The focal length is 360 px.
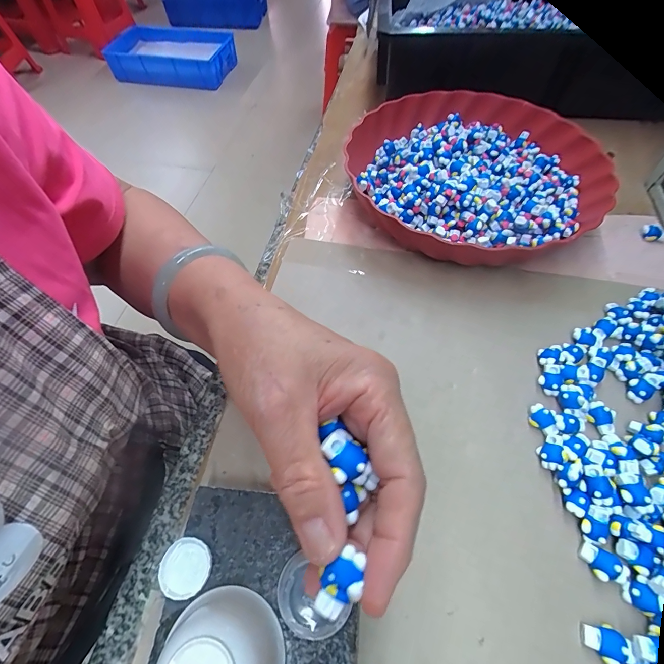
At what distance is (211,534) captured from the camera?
198 millimetres

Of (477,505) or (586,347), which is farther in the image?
(586,347)

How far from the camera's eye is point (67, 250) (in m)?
0.181

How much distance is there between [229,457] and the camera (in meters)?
0.237

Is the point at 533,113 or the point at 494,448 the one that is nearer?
the point at 494,448

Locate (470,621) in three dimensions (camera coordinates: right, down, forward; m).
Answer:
(0.073, 0.153, 0.188)

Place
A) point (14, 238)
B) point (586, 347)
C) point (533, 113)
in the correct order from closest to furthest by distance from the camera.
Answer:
point (14, 238) → point (586, 347) → point (533, 113)

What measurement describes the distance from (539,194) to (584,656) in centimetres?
33.9

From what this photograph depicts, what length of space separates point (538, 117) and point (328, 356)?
44.8 cm

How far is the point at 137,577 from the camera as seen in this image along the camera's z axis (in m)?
0.208

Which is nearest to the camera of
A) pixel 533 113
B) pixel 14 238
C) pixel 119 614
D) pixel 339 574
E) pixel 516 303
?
pixel 339 574

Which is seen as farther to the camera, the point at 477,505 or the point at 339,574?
the point at 477,505

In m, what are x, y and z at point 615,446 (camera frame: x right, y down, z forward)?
(0.185, 0.075, 0.233)

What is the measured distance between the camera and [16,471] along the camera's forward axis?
0.147 metres

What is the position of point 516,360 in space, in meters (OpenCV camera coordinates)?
(0.144, 0.022, 0.277)

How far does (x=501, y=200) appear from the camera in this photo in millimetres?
323

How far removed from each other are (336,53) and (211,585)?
2.502 m

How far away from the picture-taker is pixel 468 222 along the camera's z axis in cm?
30.6

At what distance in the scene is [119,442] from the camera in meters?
0.197

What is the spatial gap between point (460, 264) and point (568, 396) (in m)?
0.138

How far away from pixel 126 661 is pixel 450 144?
0.456 m

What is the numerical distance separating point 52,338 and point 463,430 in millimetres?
245

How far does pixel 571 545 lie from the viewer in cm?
21.0
